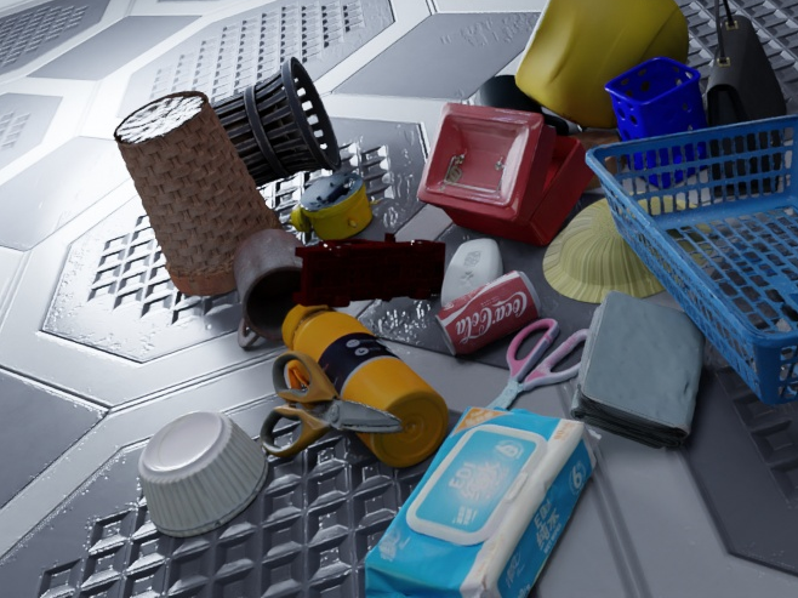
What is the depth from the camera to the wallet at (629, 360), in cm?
94.3
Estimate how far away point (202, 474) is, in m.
0.98
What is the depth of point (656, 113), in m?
1.21
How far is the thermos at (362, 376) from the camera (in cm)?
105.1
